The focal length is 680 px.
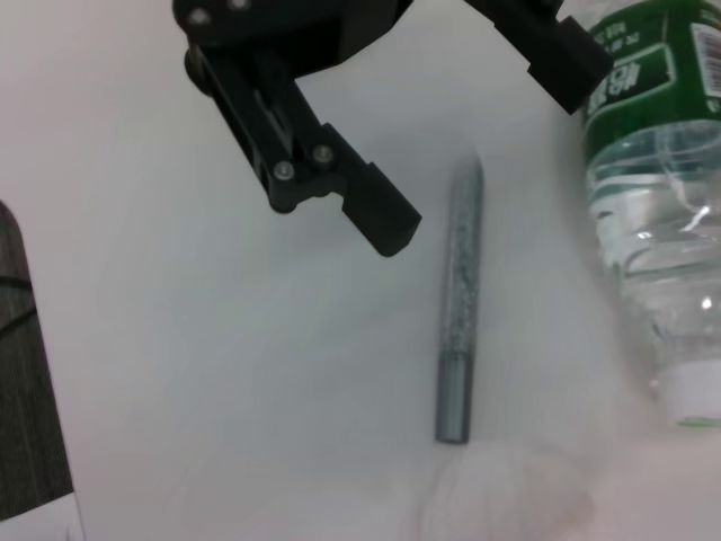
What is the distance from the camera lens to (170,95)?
33.6 cm

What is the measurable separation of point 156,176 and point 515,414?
0.19 meters

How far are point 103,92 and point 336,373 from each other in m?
0.19

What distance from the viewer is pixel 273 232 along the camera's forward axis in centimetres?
30.2

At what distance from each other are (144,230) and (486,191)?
0.15m

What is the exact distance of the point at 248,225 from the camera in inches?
11.97

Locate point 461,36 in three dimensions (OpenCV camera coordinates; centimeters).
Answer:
(4.5, -11.4, 33.2)

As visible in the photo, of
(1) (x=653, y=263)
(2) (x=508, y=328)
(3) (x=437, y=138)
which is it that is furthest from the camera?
(3) (x=437, y=138)

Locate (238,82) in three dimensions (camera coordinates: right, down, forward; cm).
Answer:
(-2.8, -4.1, 15.0)

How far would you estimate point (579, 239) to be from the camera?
0.938 ft

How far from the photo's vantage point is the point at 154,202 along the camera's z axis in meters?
0.31

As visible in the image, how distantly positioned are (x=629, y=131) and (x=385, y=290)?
4.38 inches

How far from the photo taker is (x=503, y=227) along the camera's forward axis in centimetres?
29.2

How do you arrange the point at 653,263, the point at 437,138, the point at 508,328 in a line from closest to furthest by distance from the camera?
the point at 653,263 < the point at 508,328 < the point at 437,138

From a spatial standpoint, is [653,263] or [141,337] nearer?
[653,263]

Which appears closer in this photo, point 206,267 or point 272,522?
point 272,522

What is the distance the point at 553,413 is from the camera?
10.23 inches

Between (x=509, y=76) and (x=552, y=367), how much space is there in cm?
14.0

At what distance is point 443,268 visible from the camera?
28.8 cm

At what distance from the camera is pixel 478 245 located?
0.937ft

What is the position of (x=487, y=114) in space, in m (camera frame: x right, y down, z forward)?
(0.055, -0.073, 0.314)

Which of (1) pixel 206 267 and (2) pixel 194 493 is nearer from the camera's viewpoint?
(2) pixel 194 493

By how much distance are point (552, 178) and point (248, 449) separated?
0.17 meters
